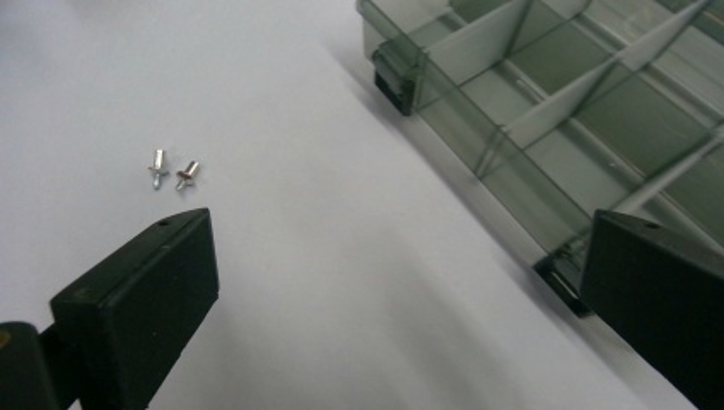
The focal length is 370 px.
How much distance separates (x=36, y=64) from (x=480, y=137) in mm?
251

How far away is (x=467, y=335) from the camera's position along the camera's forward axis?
0.494ft

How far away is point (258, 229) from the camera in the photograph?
0.171 meters

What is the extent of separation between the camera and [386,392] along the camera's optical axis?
14.3cm

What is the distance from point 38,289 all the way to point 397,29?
0.195 meters

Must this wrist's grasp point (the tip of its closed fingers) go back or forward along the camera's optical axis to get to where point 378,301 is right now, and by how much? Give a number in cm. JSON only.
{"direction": "forward", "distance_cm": 4.5}

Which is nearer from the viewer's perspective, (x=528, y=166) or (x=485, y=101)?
(x=528, y=166)

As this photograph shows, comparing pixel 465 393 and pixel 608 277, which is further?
pixel 465 393

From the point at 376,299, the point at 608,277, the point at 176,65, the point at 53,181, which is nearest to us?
the point at 608,277

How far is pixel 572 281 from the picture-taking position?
13.6 centimetres

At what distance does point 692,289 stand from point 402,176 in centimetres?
12.5

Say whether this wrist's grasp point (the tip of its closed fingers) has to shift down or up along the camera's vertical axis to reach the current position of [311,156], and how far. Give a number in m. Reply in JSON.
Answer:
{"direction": "up", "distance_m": 0.031}

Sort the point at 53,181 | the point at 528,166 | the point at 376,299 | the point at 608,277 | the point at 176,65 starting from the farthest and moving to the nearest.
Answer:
1. the point at 176,65
2. the point at 53,181
3. the point at 376,299
4. the point at 528,166
5. the point at 608,277

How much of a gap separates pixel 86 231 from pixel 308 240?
0.105 meters

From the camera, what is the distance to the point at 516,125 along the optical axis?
0.142 metres

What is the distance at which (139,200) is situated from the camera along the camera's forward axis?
0.584ft

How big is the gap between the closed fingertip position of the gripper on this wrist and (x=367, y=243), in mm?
56

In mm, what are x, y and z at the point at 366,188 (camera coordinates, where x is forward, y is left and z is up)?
(178, -2, 8)

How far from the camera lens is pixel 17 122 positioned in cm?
19.8

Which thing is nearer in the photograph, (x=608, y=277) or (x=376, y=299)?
(x=608, y=277)

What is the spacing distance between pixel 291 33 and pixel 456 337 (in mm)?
188

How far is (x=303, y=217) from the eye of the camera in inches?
6.80

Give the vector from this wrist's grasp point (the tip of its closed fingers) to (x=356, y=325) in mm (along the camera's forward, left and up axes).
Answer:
(41, 11, -43)

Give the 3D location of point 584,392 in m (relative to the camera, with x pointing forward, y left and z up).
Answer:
(0.142, -0.086, -0.072)

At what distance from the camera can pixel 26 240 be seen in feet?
0.564

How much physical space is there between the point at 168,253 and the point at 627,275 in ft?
0.306

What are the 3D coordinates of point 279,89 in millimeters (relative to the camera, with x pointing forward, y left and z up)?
(203, 45, 63)
